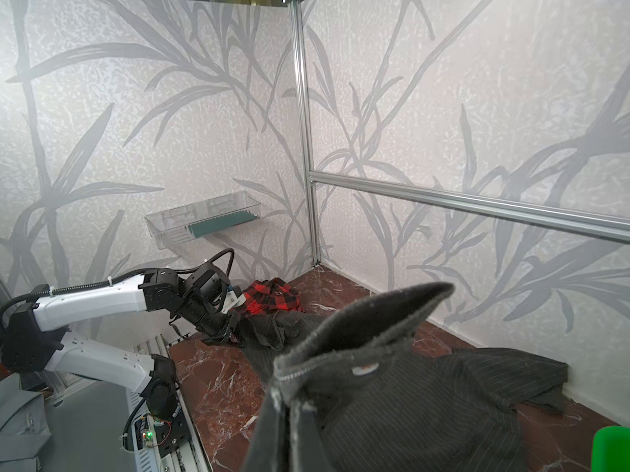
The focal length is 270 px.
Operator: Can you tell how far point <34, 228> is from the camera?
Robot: Approximately 0.616 meters.
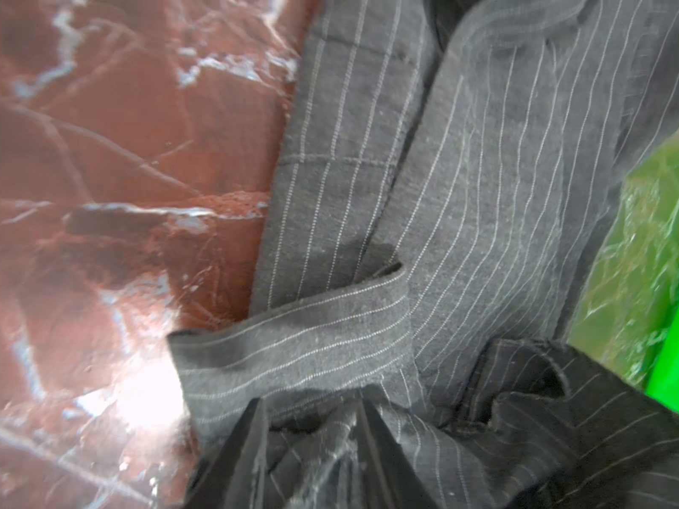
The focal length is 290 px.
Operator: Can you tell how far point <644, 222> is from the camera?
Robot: Approximately 0.291 meters.
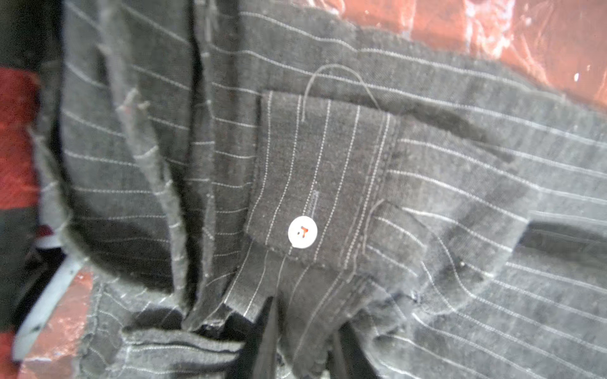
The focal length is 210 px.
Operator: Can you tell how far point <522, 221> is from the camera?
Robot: Approximately 0.084 meters.
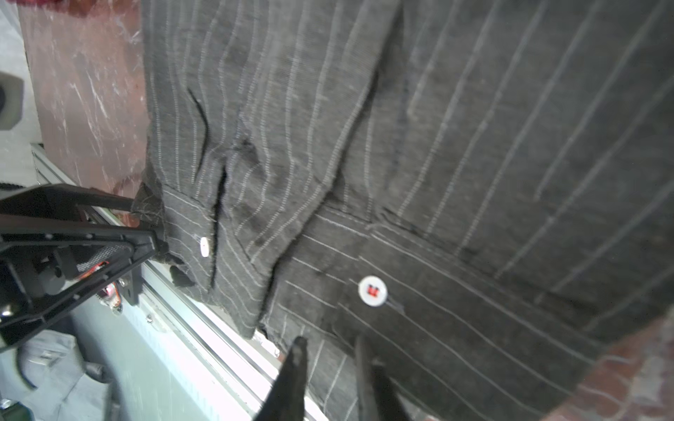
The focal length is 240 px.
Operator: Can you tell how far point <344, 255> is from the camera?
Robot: Approximately 0.120 meters.
